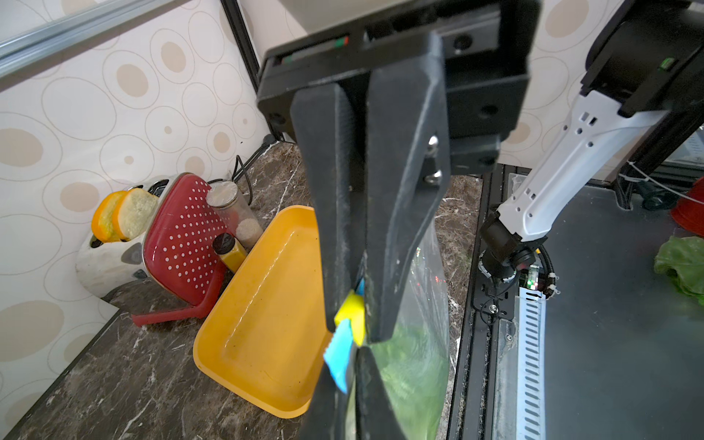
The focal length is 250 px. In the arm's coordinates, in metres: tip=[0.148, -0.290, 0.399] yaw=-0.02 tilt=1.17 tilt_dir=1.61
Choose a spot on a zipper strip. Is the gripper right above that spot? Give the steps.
Zipper strip: pixel (338, 356)
Where the gripper would land: (380, 418)
Offset right in the picture: about 0.001 m
Offset up in the picture: about -0.005 m (measured parallel to the ground, though from here the point appears above the landing spot)
Picture right, in the arm's axes = (cos(yaw), sin(yaw)) = (cos(-0.02), sin(-0.02)) = (1.000, -0.020)
Picture up, in the arm's axes = (-sin(yaw), cos(yaw)) = (0.020, 1.000)
Move = offset right * picture right + offset up * picture up = 0.001 * (1.000, -0.020) + (-0.005) * (0.020, 1.000) = (0.001, -0.005) m
Goal = tip + move = (0.148, -0.290) + (0.001, -0.005) = (0.149, -0.295) m
Distance to move = sqrt(0.001^2 + (-0.005)^2) = 0.005 m
Lined up (within 0.02 m)? 0.005 < 0.02, so yes
